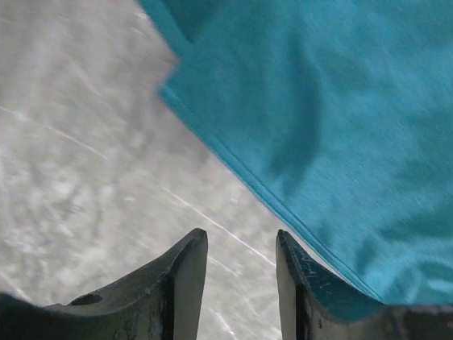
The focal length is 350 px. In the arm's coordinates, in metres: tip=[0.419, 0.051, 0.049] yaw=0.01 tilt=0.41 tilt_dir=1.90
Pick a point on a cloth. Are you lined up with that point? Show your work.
Cloth: pixel (396, 113)
Where the gripper would land: (253, 194)
Gap right in the picture ~ 0.063 m
Gap up in the picture ~ 0.046 m
Picture right, in the arm's axes = (cos(yaw), sin(yaw)) = (cos(0.01), sin(0.01)) = (1.000, 0.010)
Picture up, in the arm's axes = (-sin(yaw), cos(yaw)) = (-0.010, 1.000)
Move = gap right * picture right + gap up * picture up = 0.063 * (1.000, 0.010) + 0.046 * (-0.010, 1.000) = (0.063, 0.047) m
Goal = tip + move = (0.419, 0.051) + (0.063, 0.047) = (0.482, 0.098) m
Distance to move = sqrt(0.063**2 + 0.047**2) = 0.079 m
Lined up (within 0.02 m)? 0.079 >= 0.02, so no
